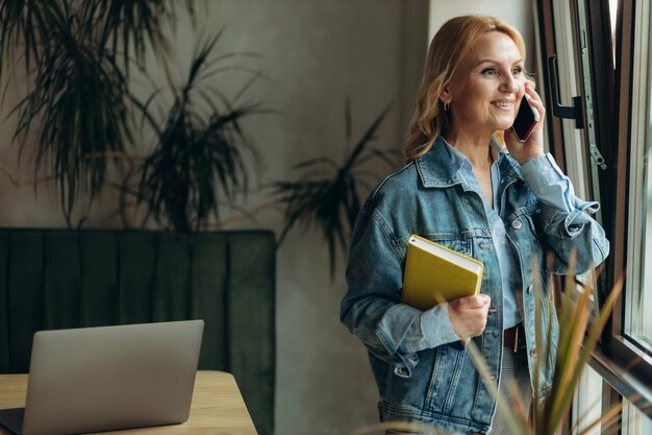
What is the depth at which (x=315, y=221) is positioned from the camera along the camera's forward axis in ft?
12.8

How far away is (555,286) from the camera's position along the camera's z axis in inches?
116

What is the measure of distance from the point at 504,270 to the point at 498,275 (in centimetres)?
5

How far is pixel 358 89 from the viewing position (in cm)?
390

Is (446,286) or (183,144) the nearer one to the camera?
(446,286)

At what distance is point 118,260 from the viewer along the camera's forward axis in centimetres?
347

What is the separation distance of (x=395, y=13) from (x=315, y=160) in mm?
766

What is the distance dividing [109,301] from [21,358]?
412mm

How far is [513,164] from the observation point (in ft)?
6.85

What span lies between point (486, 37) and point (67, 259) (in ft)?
6.93

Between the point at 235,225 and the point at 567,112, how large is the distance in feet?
5.90

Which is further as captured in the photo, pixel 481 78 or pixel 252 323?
pixel 252 323

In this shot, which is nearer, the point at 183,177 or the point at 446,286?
the point at 446,286

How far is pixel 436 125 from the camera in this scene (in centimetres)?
208

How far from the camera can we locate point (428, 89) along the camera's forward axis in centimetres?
203

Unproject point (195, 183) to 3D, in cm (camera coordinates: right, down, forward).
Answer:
(-56, -15, 360)

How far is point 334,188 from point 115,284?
102 cm

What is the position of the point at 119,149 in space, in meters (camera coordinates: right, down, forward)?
(-0.89, -0.29, 3.65)

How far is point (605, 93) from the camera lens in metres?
2.49

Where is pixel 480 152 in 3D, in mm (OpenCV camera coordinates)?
(378, -158, 2070)

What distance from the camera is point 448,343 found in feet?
6.40
